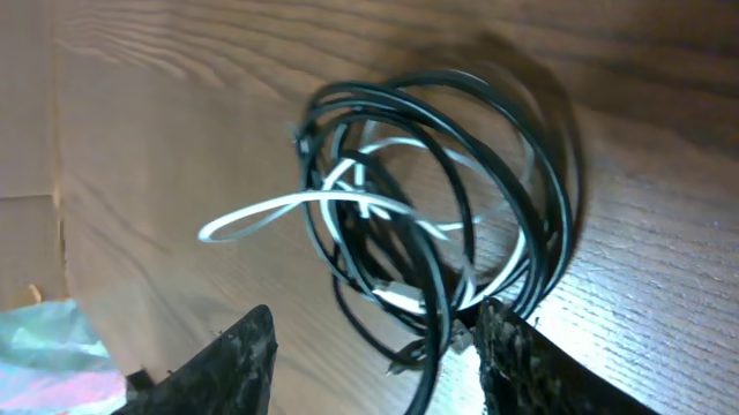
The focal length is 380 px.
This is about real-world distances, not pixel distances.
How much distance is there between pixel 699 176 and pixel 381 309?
0.512 ft

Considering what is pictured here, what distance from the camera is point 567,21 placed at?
143 mm

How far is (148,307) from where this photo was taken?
17.88 inches

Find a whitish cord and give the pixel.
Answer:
[266,213]

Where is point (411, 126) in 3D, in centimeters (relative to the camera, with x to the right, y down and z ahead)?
(2.1, -3.6, 16.8)

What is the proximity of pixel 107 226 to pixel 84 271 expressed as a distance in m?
0.169

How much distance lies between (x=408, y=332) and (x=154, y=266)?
13.55 inches

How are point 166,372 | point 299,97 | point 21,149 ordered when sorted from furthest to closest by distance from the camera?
point 21,149
point 166,372
point 299,97

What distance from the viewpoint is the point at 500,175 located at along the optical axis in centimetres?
14.8

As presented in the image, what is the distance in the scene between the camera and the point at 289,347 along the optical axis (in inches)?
11.03

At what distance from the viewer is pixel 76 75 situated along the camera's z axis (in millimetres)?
528

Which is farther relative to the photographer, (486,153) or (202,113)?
(202,113)

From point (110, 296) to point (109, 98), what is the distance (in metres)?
0.288

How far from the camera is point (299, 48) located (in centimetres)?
23.7

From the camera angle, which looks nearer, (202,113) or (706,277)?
(706,277)

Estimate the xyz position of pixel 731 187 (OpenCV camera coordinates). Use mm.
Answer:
(118, -6, 120)

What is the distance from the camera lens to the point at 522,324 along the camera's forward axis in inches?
3.05

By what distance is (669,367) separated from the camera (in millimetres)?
135
